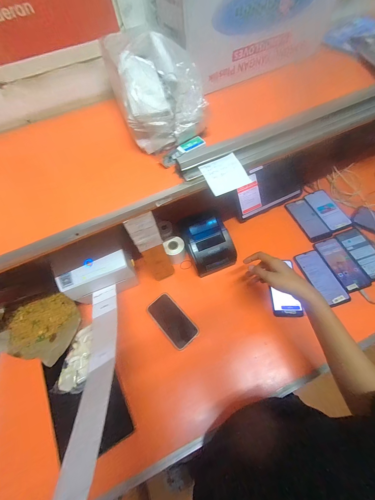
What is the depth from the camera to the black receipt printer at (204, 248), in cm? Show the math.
Opposite edges: (197, 214), (219, 270)
True span across the line of sight ~ 17.7 cm
Span in pixels = sqrt((219 - 197)**2 + (270 - 214)**2) = 60 px
Focal length ~ 210 px
Depth = focal length * true span / span in pixels = 210 * 17.7 / 60 = 62.0 cm
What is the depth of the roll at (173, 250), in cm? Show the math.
Opposite edges: (170, 238), (182, 262)
True span across the line of sight ~ 8.2 cm
Span in pixels = sqrt((182 - 170)**2 + (262 - 238)**2) = 27 px
Depth = focal length * true span / span in pixels = 210 * 8.2 / 27 = 63.8 cm
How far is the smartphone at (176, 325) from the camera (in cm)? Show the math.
Opposite edges: (154, 300), (190, 342)
True span across the line of sight ~ 15.2 cm
Span in pixels = sqrt((190 - 154)**2 + (342 - 300)**2) = 55 px
Depth = focal length * true span / span in pixels = 210 * 15.2 / 55 = 58.0 cm
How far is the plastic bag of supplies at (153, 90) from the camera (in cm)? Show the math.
Opposite edges: (135, 27), (179, 145)
True span across the line of sight ~ 25.2 cm
Span in pixels = sqrt((179 - 135)**2 + (145 - 27)**2) = 126 px
Depth = focal length * true span / span in pixels = 210 * 25.2 / 126 = 42.0 cm
